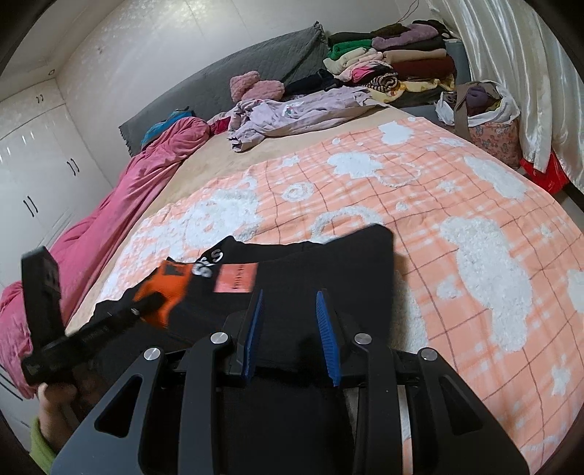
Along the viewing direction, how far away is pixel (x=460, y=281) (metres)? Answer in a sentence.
The depth of pixel (x=460, y=281) is 0.170 metres.
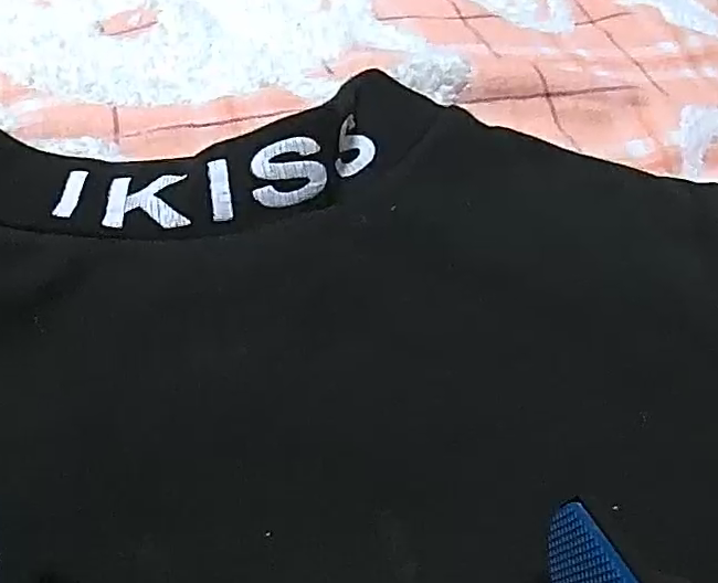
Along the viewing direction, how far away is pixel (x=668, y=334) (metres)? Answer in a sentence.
The depth of pixel (x=668, y=334) is 0.173 metres.
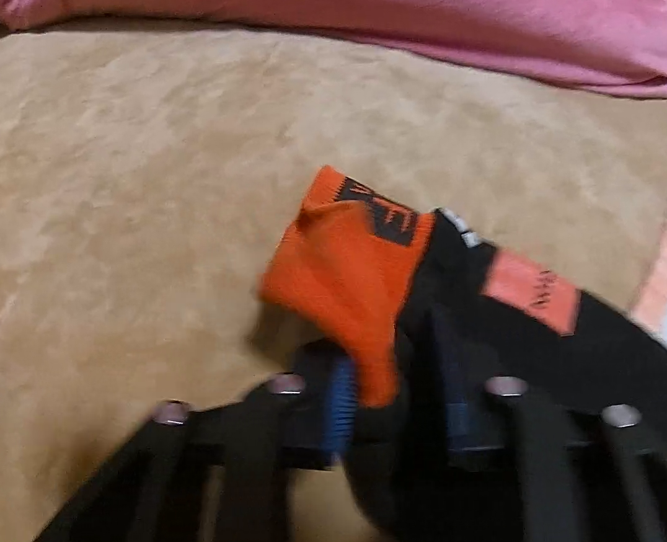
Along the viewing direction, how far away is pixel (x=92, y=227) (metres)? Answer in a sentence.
The depth of pixel (x=92, y=227) is 0.127 metres.
